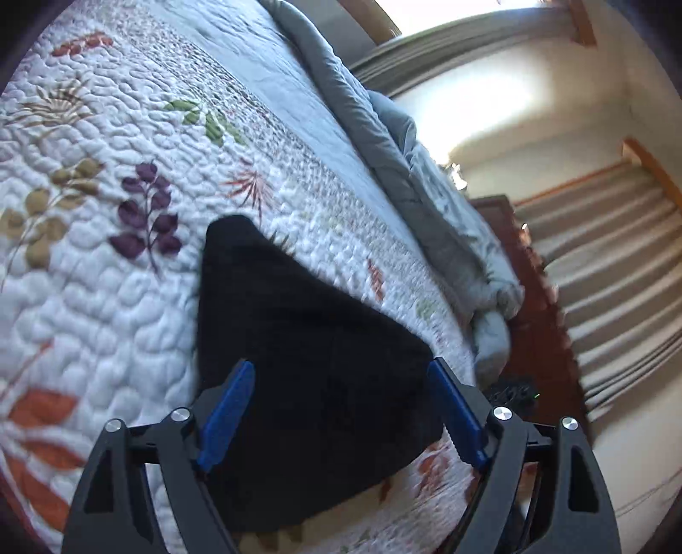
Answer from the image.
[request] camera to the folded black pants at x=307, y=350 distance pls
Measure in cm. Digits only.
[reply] 19.5
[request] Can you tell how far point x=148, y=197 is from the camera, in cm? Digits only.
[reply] 15.1
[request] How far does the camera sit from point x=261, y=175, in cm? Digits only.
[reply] 30.1
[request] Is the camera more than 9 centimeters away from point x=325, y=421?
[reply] yes
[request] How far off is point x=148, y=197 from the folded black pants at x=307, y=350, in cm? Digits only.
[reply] 17.3
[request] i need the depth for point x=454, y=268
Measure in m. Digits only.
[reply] 0.893
